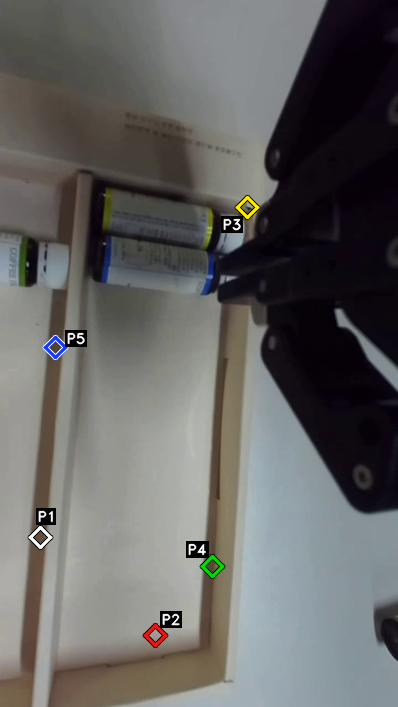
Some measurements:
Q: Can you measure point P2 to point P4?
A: 4.4 centimeters
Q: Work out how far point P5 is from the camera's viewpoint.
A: 20.2 centimeters
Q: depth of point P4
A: 22.2 centimeters
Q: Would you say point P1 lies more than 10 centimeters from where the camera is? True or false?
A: True
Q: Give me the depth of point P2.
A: 21.1 centimeters
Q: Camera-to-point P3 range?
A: 22.0 centimeters
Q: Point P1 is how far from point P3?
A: 19.8 centimeters
